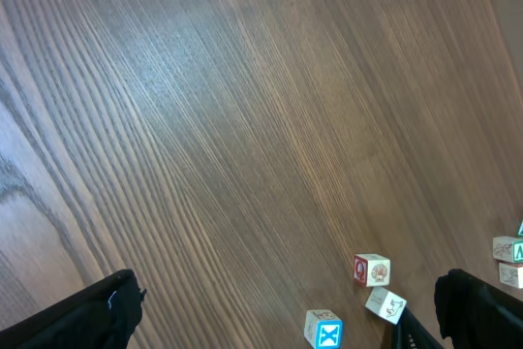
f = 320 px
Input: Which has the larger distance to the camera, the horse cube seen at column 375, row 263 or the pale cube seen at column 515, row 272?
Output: the pale cube
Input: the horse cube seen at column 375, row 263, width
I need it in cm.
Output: approximately 3.9 centimetres
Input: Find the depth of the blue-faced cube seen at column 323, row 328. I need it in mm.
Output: approximately 328 millimetres
